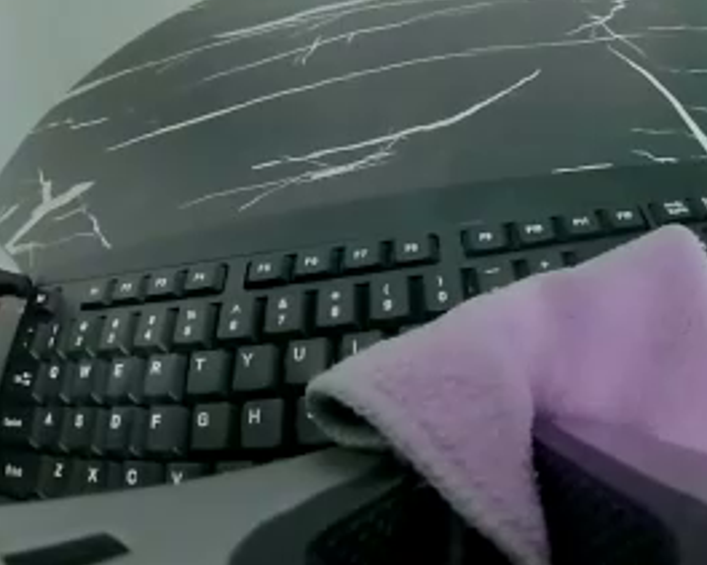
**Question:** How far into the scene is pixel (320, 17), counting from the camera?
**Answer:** about 0.369 m

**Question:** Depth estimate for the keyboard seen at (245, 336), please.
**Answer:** about 0.150 m

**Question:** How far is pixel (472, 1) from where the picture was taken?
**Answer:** about 0.331 m

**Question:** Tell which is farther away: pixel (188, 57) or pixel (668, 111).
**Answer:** pixel (188, 57)

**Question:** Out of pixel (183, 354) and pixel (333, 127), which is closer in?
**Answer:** pixel (183, 354)

